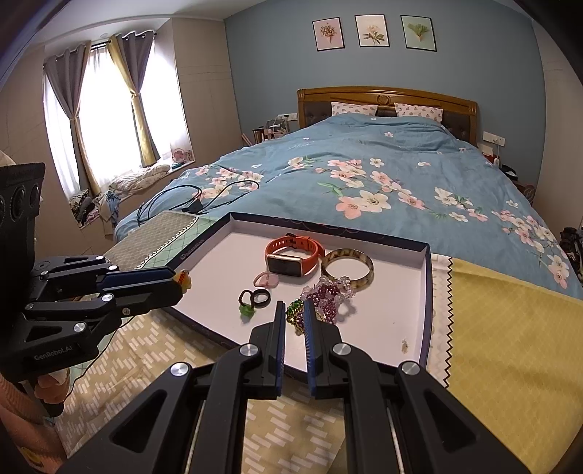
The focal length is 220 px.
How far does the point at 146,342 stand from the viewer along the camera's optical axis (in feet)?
0.66

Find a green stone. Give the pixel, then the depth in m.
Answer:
(246,310), 0.219 m

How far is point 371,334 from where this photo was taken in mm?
190

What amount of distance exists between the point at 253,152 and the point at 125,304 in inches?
49.98

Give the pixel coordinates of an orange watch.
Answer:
(293, 255)

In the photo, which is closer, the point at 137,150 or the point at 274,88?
the point at 137,150

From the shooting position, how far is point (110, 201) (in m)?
1.51

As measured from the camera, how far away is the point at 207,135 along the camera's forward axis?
7.355 feet

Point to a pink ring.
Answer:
(266, 280)

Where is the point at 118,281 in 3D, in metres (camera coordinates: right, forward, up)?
(-0.118, 0.117, -0.020)

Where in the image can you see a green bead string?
[296, 314]

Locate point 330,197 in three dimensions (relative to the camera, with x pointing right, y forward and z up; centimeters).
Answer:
(9.1, 53.0, 13.4)

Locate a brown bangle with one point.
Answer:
(348, 268)

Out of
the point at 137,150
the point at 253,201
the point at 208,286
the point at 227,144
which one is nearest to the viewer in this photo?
the point at 208,286

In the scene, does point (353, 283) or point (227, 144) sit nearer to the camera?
point (353, 283)

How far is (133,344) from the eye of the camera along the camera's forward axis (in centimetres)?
19.6

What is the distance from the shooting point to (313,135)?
4.720 ft

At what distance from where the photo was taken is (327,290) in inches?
8.61

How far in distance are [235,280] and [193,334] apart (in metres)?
0.09

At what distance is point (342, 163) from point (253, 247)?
55.9 centimetres

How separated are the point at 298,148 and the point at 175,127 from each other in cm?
194.9

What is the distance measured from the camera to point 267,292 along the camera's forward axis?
9.52 inches
